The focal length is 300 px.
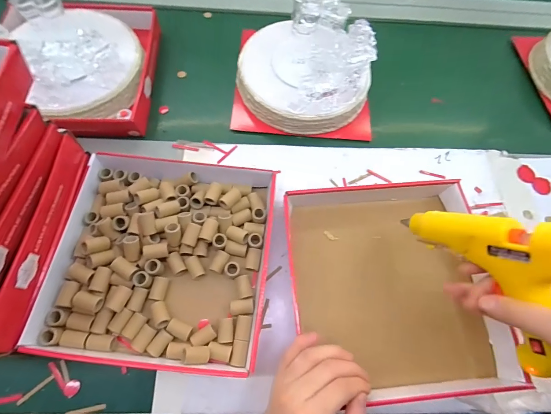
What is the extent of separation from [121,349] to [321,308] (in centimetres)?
23.3

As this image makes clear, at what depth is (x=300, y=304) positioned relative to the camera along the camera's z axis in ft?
1.21

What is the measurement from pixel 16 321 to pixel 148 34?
430 millimetres

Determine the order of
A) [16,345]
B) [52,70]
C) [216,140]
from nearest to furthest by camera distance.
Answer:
[16,345] → [52,70] → [216,140]

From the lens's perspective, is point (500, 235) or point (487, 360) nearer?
point (500, 235)

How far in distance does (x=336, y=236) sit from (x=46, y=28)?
0.48m

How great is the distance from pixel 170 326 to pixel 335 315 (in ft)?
0.64

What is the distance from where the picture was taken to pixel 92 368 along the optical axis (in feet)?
1.07

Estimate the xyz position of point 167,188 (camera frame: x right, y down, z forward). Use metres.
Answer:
(-0.136, -0.023, 0.377)

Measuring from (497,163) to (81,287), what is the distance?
1.929 ft

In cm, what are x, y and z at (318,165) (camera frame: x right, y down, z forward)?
(6.4, -6.1, 44.6)

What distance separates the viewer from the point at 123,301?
13.11 inches

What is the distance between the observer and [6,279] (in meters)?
0.28

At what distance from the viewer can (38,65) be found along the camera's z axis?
1.212 feet

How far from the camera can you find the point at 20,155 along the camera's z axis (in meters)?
0.29

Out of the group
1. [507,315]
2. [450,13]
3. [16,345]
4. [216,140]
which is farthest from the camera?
[450,13]

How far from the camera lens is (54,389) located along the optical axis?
0.32 metres

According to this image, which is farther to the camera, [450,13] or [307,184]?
[450,13]

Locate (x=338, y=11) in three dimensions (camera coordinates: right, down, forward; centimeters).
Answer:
(9.4, -29.4, 45.1)

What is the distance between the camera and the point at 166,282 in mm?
356

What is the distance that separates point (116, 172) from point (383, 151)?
0.38 metres

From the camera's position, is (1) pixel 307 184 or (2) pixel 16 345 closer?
(2) pixel 16 345

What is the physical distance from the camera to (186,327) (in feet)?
1.09
